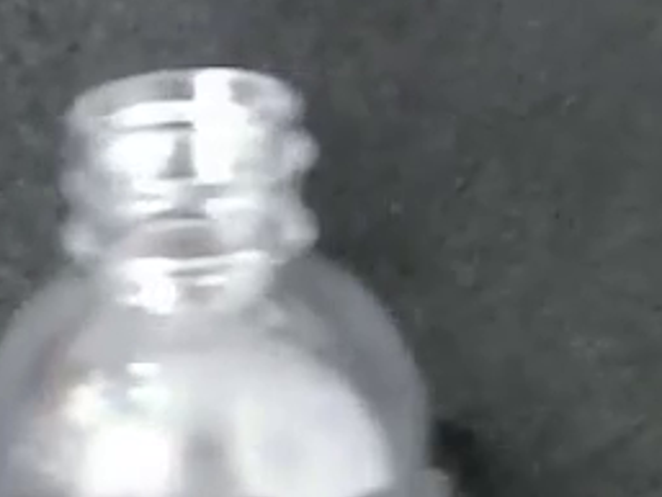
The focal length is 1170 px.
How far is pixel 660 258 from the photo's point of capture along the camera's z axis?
12.7 cm

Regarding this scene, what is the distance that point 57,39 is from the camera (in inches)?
4.46

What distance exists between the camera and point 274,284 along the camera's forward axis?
117mm

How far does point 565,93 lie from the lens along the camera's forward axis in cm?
12.0

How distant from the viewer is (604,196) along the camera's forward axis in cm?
12.4

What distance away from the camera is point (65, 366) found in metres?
0.12

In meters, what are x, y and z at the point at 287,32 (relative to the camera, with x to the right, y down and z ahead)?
(-0.004, -0.021, 0.115)

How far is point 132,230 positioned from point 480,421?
1.82 inches

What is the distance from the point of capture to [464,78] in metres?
0.12

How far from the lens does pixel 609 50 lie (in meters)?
0.12

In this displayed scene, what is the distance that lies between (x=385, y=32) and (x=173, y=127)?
0.074 feet

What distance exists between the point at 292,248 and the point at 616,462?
48mm

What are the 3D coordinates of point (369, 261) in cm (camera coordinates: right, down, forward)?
(0.4, 0.1, 12.3)

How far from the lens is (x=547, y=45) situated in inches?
4.64

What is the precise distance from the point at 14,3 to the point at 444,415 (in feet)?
0.21

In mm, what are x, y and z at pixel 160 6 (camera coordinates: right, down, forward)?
(-16, -23, 113)

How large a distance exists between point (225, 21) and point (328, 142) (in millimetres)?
16
